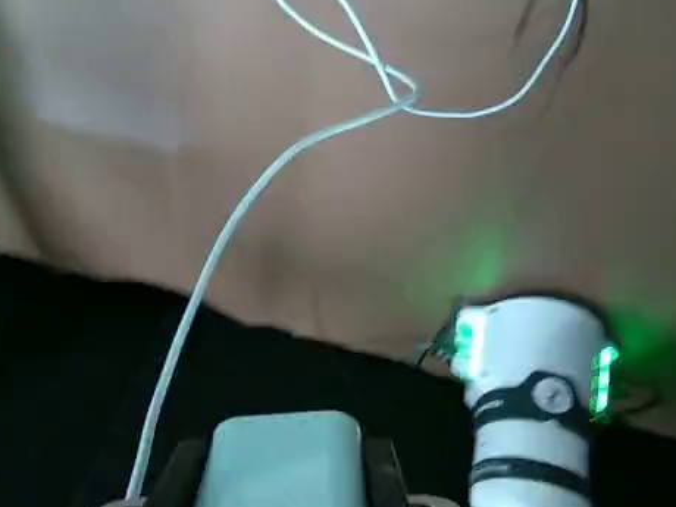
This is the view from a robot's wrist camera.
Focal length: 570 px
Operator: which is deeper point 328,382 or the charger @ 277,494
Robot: Point 328,382.
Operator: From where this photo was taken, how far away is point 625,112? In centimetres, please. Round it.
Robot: Roughly 45 centimeters.
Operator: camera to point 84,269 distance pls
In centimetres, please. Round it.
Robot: It's roughly 87 centimeters from the lens.
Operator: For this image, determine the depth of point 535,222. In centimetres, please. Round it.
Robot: Roughly 56 centimeters.
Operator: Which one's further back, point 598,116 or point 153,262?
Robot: Point 153,262 lies farther out.
